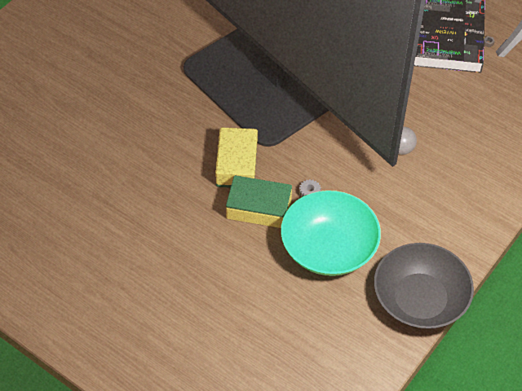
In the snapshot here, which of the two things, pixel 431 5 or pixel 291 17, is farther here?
pixel 431 5

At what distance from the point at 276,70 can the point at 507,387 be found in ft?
3.482

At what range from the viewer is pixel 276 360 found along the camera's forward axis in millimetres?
1526

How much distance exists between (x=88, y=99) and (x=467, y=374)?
113.6 cm

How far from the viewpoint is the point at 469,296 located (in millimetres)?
1548

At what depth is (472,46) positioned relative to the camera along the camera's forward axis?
1825mm

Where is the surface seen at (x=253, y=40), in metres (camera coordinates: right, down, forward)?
(-0.012, -0.236, 1.744)

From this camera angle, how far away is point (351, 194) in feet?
5.525

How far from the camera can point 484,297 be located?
8.513 feet

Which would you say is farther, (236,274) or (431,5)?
(431,5)

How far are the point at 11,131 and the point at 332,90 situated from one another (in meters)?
0.498

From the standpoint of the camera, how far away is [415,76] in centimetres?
181.7

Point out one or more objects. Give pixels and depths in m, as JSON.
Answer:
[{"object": "bowl", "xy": [330, 232], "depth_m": 1.640}, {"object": "monitor", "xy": [322, 57], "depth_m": 1.603}]

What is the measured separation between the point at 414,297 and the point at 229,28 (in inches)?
22.49

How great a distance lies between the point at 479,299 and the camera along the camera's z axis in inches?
102.06

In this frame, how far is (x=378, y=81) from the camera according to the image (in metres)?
1.518

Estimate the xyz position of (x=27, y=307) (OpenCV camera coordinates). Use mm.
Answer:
(-320, 153, 1570)

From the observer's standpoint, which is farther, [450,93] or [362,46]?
[450,93]
